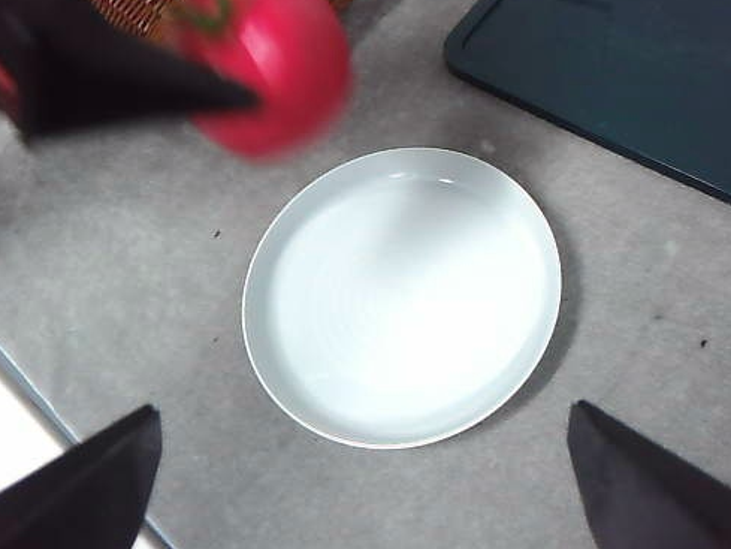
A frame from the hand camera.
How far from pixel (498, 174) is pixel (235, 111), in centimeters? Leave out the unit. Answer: 19.8
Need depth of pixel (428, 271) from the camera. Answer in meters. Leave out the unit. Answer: 0.397
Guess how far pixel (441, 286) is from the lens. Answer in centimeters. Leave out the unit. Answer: 39.0
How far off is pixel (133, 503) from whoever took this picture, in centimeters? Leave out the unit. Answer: 11.1
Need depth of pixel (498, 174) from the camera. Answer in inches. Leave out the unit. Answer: 15.5
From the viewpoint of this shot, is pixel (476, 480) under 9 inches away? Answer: No
